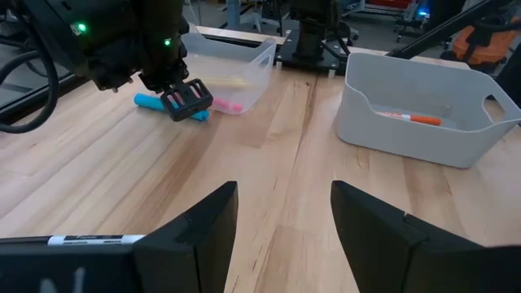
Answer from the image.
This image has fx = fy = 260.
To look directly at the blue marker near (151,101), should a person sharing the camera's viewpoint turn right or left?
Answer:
Left.
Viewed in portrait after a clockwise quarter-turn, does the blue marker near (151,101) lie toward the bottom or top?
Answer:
Top.
